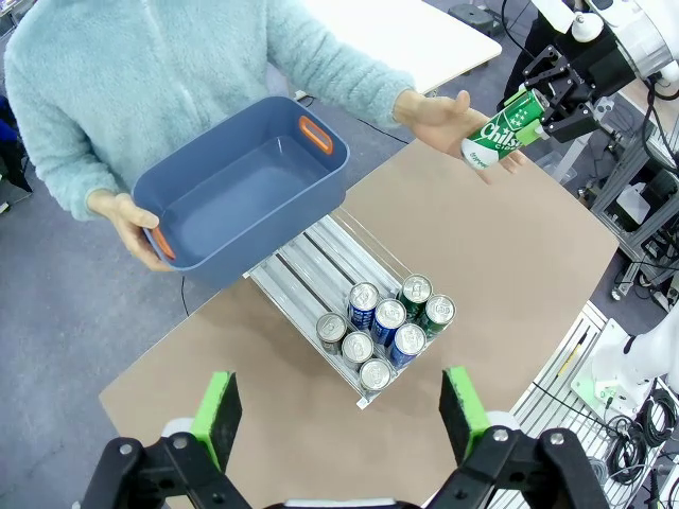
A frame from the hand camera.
> For this image, determine the depth of the spot at (144, 397). Answer in centimetres. Answer in JSON.
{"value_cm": 68.0}
> I need to know if the spot at (228, 86) is closer than 90 cm to the camera. Answer in JSON.
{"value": true}
> I'm wondering how far the dispenser at pixel (308, 256) is from the spot at (144, 397). Answer in centimetres. Answer in JSON.
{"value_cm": 46.4}
> depth from camera for the spot at (619, 235)
Answer in centimetres. Answer in JSON.
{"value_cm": 176.6}
> Depth estimate for the dispenser at pixel (308, 256), please. Answer in centimetres. Answer in JSON.
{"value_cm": 81.2}
> Estimate depth: the spot at (226, 292). Answer in centimetres. Answer in JSON.
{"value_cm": 77.7}
> Not the pixel distance, the real one: how far is the spot at (382, 159) from the spot at (619, 235), in centimetres? Answer in JSON.
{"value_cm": 144.4}
> At what distance from the camera does the spot at (382, 159) appear, in centimetres? Answer in JSON.
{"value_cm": 207.0}
